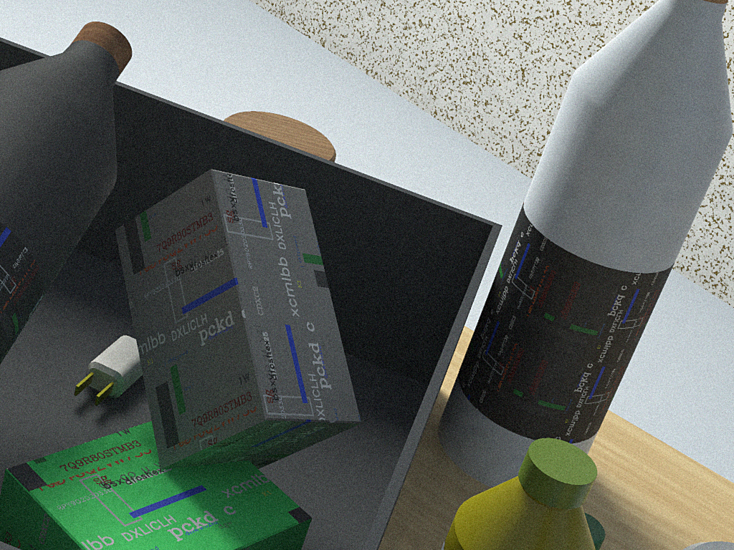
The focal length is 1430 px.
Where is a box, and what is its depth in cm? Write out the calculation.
Pixel: (234, 324)
Opposite edges: (196, 178), (265, 465)
Apparent size = sqrt((265 - 196)^2 + (465 - 178)^2) = 295 px
Physical size ≈ 14.7 cm
Depth = focal length * physical size / apparent size = 1430 * 14.7 / 295 = 71.3 cm
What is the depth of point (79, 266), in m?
0.889
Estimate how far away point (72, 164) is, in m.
0.676
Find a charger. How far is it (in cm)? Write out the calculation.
Pixel: (112, 369)
Opposite edges: (96, 357), (124, 390)
Apparent size = sqrt((124 - 96)^2 + (390 - 357)^2) = 43 px
Physical size ≈ 2.4 cm
Depth = focal length * physical size / apparent size = 1430 * 2.4 / 43 = 79.8 cm
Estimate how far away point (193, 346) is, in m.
0.669
